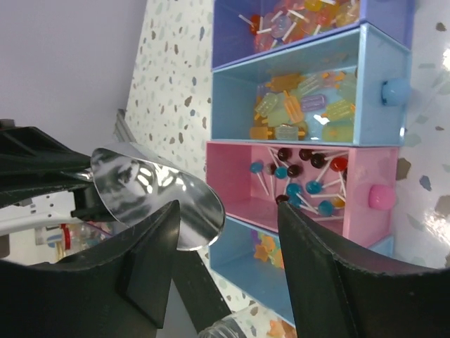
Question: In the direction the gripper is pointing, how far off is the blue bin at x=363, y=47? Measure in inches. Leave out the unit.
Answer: 3.3

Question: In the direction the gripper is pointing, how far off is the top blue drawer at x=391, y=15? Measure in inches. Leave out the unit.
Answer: 4.8

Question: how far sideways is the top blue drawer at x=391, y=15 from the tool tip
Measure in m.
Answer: 0.112 to the right

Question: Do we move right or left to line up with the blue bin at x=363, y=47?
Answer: right

